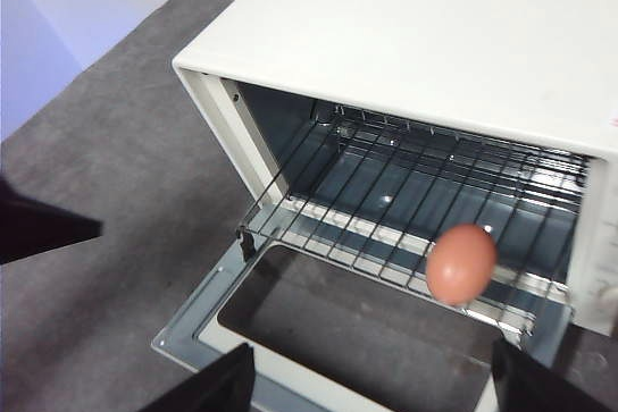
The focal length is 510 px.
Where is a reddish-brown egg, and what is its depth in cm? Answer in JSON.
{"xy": [462, 263], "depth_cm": 34.1}
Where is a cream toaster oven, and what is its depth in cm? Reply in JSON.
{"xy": [454, 43], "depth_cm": 30.4}
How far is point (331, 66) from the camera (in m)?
0.317
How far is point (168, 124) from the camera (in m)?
0.663
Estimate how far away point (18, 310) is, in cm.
52.3
